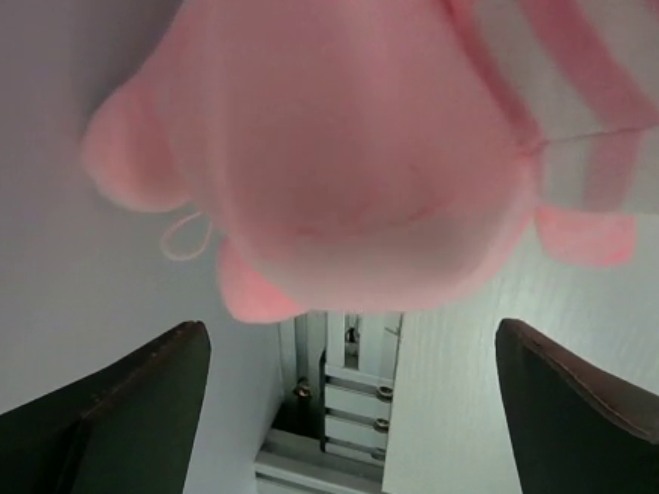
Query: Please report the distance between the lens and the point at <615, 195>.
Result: Relative to the camera, the point at <615, 195> sits at a depth of 121 millimetres.
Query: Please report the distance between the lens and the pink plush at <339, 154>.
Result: Relative to the camera, the pink plush at <339, 154> sits at a depth of 123 millimetres.
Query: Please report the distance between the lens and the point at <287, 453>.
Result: Relative to the camera, the point at <287, 453> sits at a depth of 381 millimetres.
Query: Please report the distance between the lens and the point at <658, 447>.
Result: Relative to the camera, the point at <658, 447> sits at a depth of 70 millimetres.
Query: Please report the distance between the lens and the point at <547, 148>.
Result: Relative to the camera, the point at <547, 148> sits at a depth of 119 millimetres.
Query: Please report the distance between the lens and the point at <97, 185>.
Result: Relative to the camera, the point at <97, 185> sits at a depth of 163 millimetres.
